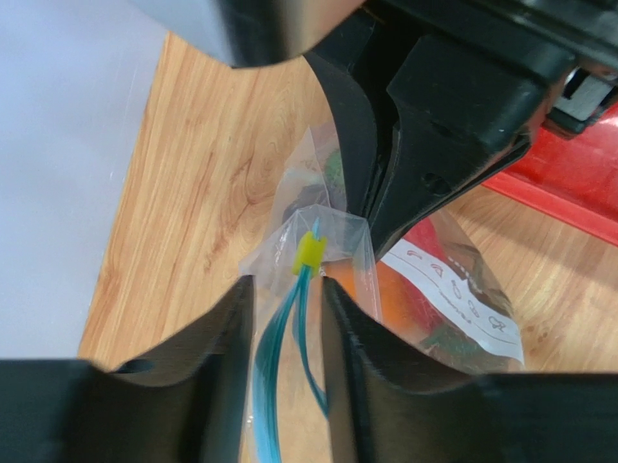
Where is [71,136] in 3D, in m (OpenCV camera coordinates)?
(-0.220, -0.088, 0.376)

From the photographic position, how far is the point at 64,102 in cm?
35.6

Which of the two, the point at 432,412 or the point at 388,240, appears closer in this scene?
the point at 432,412

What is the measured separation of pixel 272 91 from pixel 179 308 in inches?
9.72

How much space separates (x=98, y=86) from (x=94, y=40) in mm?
40

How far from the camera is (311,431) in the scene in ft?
1.347

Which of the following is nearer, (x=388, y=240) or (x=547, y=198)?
(x=388, y=240)

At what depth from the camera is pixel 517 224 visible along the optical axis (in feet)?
1.133

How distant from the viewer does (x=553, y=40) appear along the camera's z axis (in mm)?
75

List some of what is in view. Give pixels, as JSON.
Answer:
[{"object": "orange fruit", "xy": [394, 295]}, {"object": "red chili", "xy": [426, 236]}, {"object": "bluish zipper", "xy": [268, 360]}]

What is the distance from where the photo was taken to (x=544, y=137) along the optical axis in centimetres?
33.3

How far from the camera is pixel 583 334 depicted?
337 mm

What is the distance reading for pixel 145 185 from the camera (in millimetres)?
451

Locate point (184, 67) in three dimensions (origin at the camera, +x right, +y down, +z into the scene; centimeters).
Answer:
(-12.9, -17.0, 42.7)

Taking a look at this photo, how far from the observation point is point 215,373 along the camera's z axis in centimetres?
6.9

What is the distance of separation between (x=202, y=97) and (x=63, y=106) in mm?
129

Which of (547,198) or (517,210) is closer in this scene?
(547,198)

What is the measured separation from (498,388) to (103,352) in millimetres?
537
